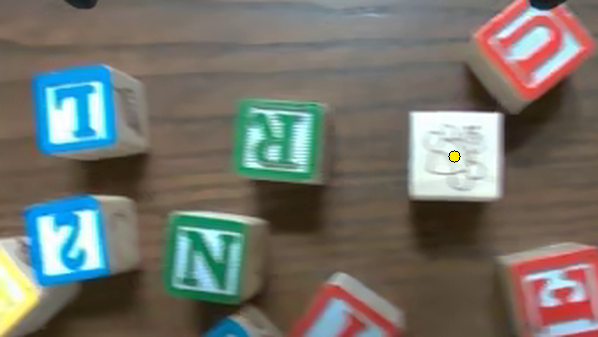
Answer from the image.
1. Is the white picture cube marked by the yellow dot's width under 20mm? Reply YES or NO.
NO
